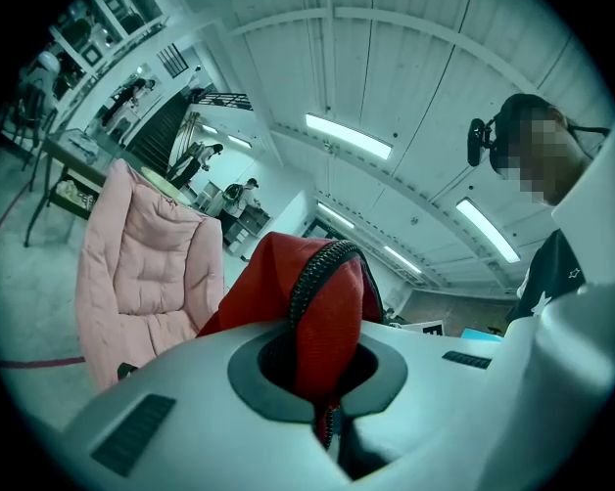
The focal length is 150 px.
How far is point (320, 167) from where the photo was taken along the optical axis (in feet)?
10.774

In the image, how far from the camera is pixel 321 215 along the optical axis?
5075 millimetres

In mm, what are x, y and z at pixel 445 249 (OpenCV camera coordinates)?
(2983, 112, 2519)

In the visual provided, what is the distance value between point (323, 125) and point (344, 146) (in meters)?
0.787

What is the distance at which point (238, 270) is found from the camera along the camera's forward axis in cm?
291.6

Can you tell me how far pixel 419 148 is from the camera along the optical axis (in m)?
1.380

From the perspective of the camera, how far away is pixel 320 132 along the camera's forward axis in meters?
2.261

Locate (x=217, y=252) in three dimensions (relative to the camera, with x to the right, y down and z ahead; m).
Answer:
(-0.485, 0.041, 0.733)

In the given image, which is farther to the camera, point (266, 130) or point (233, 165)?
point (233, 165)

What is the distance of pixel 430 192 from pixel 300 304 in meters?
2.686

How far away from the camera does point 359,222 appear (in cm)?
411.6

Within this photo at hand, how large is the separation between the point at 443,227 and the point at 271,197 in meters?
3.771

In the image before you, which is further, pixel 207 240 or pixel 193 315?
pixel 207 240

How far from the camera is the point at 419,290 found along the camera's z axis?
416.7 cm

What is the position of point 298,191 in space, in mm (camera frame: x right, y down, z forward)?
(-245, -1423, 3719)

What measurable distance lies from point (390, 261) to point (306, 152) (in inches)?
165.26

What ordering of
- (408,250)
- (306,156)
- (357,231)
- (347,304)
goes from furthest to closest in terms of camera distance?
(357,231)
(408,250)
(306,156)
(347,304)

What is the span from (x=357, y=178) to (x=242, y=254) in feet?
10.294

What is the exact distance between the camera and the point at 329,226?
5103 mm

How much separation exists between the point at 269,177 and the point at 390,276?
16.236ft

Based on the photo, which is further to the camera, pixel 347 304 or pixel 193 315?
pixel 193 315

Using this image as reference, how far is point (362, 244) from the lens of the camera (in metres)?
4.732

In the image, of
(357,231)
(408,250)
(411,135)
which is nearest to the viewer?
(411,135)
